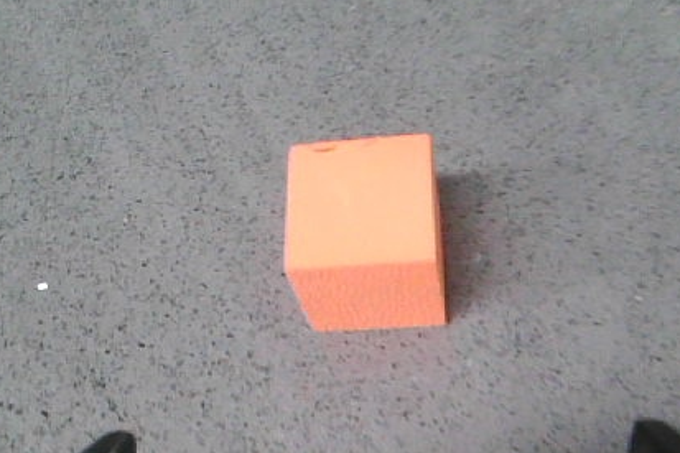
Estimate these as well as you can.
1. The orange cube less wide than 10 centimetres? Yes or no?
yes
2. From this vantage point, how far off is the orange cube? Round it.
approx. 32 centimetres
